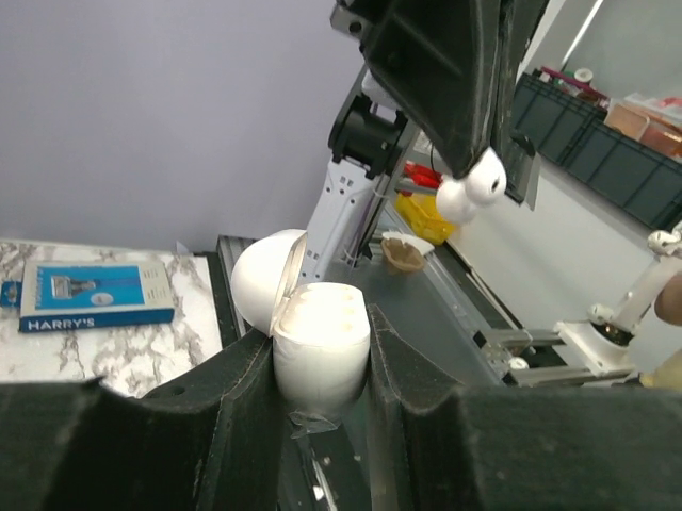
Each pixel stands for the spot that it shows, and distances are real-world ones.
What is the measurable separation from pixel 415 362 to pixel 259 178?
756 mm

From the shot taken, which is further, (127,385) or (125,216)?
(125,216)

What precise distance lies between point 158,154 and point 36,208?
0.217 m

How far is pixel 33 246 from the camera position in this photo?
665 mm

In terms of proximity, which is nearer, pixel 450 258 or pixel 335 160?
pixel 335 160

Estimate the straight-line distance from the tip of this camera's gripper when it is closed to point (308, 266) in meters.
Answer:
0.401

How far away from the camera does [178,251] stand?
2.728 ft

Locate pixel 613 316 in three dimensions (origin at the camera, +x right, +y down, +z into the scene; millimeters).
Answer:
(629, 131, 964)

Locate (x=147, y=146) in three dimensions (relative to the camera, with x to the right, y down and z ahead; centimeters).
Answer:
(-32.6, -19.0, 68.9)

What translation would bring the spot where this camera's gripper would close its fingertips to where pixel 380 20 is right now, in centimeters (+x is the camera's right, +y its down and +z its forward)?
(2.3, -12.6, 3.6)

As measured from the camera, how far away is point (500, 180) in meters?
0.132

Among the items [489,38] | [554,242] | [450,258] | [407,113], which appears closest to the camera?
[489,38]

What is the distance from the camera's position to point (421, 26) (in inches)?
6.71

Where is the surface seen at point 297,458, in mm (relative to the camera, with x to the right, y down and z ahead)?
(-61, 260, 546)

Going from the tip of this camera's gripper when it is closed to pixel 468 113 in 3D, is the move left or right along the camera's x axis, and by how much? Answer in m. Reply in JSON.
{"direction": "right", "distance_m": 0.049}

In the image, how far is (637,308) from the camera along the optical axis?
922 millimetres

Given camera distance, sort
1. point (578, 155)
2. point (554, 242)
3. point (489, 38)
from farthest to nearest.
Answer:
1. point (554, 242)
2. point (578, 155)
3. point (489, 38)

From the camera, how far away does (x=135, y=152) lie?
689 mm

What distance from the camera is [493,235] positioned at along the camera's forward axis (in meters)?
2.713

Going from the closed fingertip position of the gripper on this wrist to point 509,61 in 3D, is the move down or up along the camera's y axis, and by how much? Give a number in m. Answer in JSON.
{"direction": "up", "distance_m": 0.089}

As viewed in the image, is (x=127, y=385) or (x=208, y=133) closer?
(x=127, y=385)

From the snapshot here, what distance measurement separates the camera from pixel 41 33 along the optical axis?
0.552 metres

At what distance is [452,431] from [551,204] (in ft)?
8.626

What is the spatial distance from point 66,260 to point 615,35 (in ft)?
8.845

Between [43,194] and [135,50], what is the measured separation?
0.931 feet

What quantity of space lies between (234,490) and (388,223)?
116.3 cm

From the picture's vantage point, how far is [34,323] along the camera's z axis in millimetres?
539
